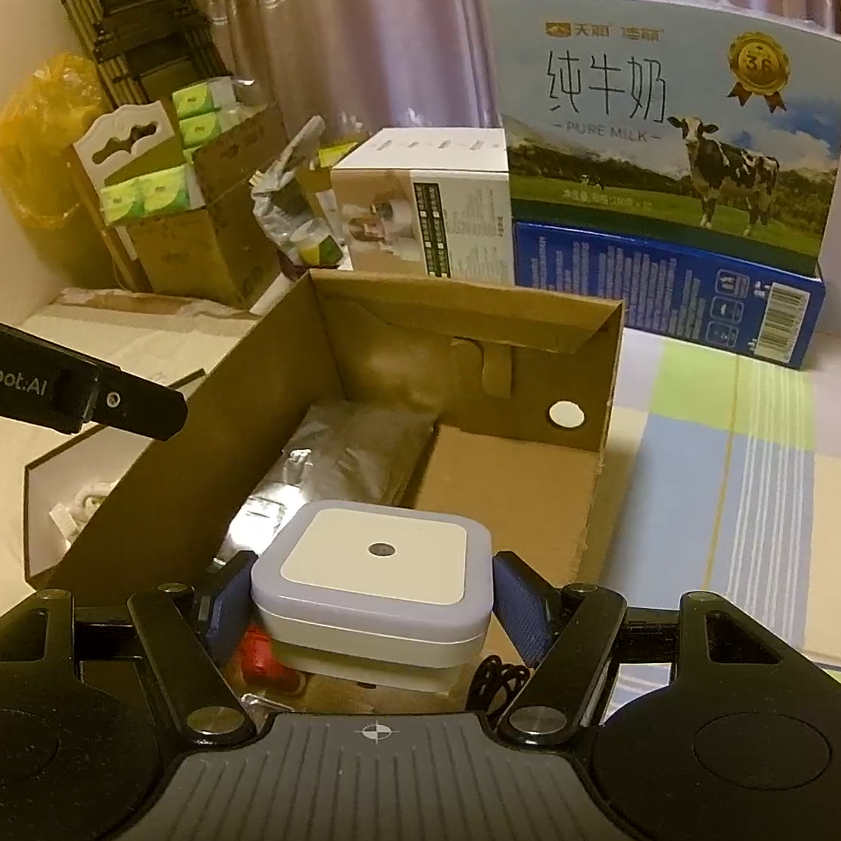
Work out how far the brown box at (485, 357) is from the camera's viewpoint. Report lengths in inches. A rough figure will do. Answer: 14 in
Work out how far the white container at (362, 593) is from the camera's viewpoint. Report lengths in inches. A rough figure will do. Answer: 4 in
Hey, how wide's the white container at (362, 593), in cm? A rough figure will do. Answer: 5 cm
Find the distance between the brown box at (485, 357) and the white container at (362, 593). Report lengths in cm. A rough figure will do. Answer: 26 cm
